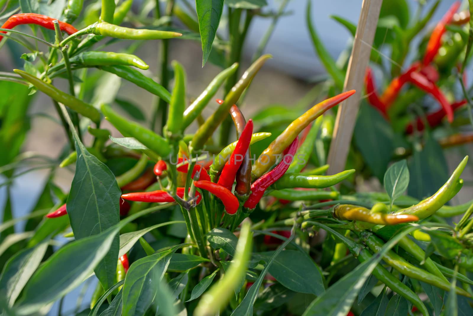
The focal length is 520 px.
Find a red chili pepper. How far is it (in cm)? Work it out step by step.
Position in the image: (156, 196)
Edges: (121, 197), (200, 195)
Apparent span = √((200 - 121)² + (197 - 195)²) = 79 px
Real span ≈ 4.7 cm
Depth = focal length × real span / apparent span = 520 × 4.7 / 79 = 30.9 cm
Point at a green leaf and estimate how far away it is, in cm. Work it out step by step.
Position in the image: (95, 206)
Edges: (69, 120), (108, 287)
Apparent span = √((108 - 69)² + (287 - 120)²) = 171 px
Real span ≈ 10.3 cm
Depth = focal length × real span / apparent span = 520 × 10.3 / 171 = 31.3 cm
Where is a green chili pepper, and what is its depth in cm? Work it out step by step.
Position in the image: (408, 266)
Edges: (361, 234), (469, 296)
Apparent span = √((469 - 361)² + (296 - 234)²) = 125 px
Real span ≈ 7.0 cm
Depth = focal length × real span / apparent span = 520 × 7.0 / 125 = 29.1 cm
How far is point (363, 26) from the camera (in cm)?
35.0
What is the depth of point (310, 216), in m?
0.333
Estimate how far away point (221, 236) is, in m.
0.311
